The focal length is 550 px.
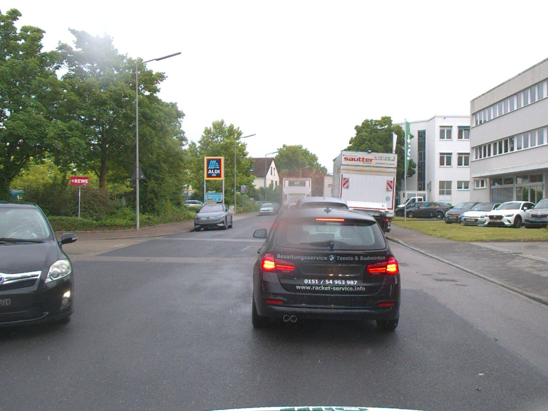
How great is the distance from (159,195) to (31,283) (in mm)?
29379

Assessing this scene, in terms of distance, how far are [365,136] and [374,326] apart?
74.4 meters

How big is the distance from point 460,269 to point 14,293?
10.5 m

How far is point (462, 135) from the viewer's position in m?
76.3

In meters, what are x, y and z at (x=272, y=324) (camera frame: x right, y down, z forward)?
(-0.01, 1.20, 5.88)

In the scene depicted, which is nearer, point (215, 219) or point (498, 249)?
point (498, 249)

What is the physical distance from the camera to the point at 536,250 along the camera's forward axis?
16945mm

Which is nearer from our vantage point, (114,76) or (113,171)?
(114,76)

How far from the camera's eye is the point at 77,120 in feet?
97.2

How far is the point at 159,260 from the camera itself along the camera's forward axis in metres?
14.5

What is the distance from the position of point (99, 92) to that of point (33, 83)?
3140 millimetres

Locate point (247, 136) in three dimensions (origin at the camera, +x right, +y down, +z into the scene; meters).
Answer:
(-3.03, -7.54, 63.73)

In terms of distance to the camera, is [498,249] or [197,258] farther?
[498,249]

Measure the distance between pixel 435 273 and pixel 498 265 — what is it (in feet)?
8.18

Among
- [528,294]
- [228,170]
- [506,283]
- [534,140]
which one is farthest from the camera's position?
[228,170]

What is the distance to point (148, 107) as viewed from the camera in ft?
107

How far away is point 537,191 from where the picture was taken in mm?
48980

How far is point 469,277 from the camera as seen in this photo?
11967 millimetres

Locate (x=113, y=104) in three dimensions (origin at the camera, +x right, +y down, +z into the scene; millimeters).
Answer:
(-8326, -4974, 28957)

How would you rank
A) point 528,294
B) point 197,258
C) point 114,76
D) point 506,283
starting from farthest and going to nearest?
point 114,76
point 197,258
point 506,283
point 528,294

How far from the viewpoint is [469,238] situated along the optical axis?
2161cm

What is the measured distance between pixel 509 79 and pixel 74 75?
38750mm

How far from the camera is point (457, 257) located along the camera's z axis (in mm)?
16623
